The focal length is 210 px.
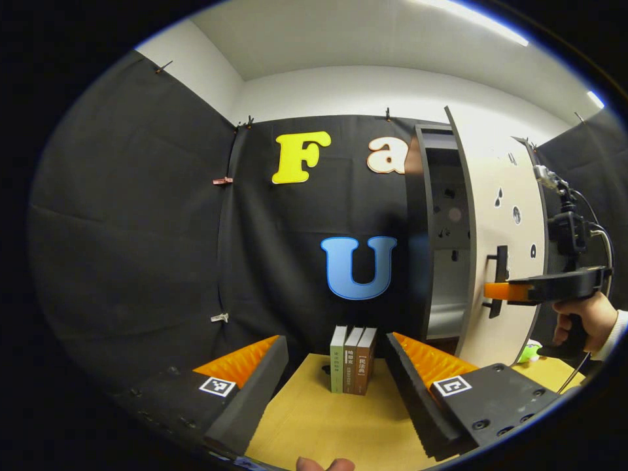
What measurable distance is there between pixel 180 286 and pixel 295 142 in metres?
0.883

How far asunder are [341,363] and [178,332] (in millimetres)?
570

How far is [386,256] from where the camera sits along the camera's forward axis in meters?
0.845

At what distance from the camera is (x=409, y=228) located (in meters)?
0.695

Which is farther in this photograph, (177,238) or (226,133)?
(226,133)

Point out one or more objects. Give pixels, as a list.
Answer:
- desk [324, 425]

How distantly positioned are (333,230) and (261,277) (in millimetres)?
398

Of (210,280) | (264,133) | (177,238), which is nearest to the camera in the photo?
(177,238)

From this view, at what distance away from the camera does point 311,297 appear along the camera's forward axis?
888 millimetres

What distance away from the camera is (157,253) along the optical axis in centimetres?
53.4

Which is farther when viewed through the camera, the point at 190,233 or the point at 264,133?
the point at 264,133

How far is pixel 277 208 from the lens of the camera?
3.044 ft

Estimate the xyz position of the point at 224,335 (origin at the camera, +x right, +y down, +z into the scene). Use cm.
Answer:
(-42.5, 50.9, 79.3)

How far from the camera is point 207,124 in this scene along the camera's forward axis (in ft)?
2.367

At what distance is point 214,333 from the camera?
2.427 feet

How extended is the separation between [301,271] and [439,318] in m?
0.596

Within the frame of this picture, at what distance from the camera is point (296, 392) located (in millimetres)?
548

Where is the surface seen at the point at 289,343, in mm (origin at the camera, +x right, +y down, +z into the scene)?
(-133, 591, 890)
